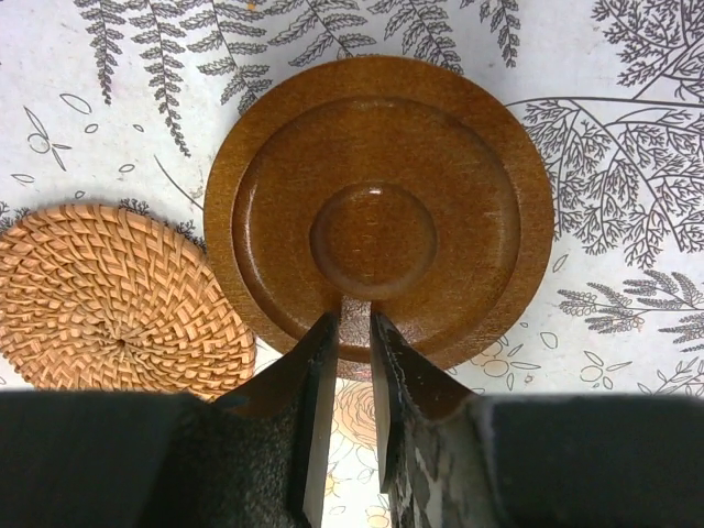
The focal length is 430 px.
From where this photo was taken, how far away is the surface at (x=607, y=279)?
5.9 inches
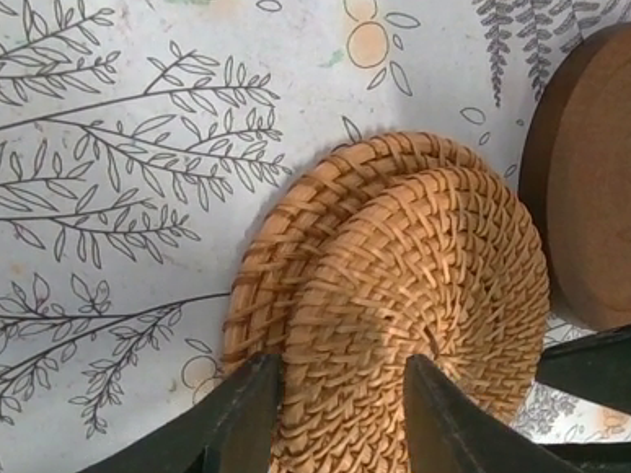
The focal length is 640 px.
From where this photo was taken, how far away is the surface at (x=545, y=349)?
7.8 inches
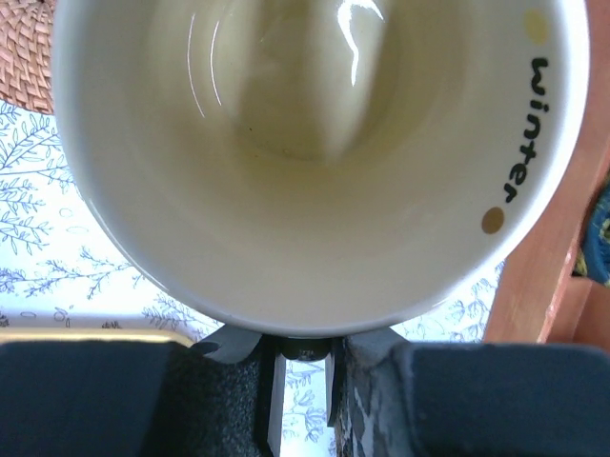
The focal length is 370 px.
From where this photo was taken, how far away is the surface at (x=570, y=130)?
2.8 inches
